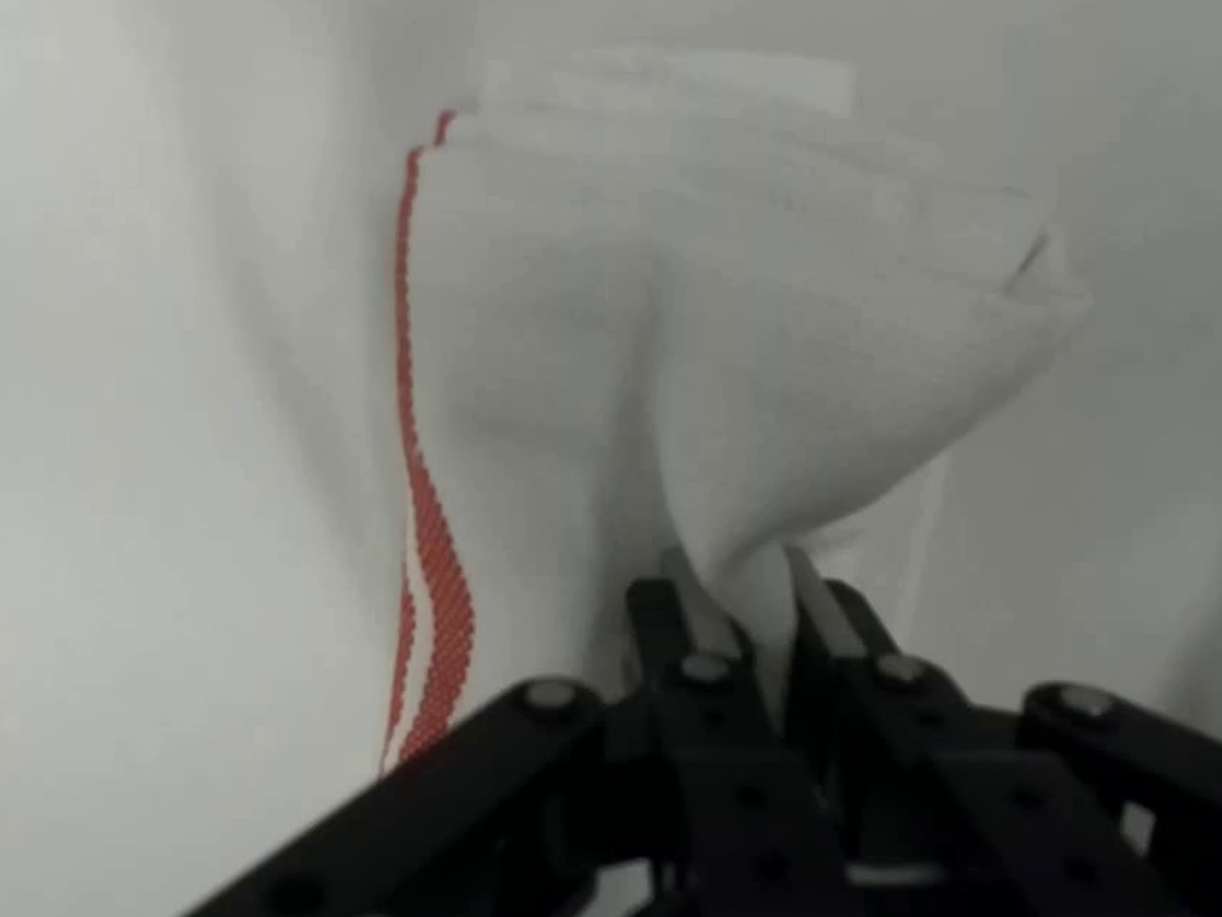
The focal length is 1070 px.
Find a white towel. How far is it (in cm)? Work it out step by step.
Position in the image: (733, 302)
Opposite edges: (399, 402), (982, 416)
Size in the image = sqrt((982 - 399)^2 + (416 - 402)^2) = 583 px
Real size ≈ 8.7 cm
Depth = focal length * real size / size in the image = 1070 * 8.7 / 583 = 16.0 cm
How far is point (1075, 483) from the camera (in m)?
0.179
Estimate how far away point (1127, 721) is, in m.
0.120
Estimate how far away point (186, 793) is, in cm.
22.8
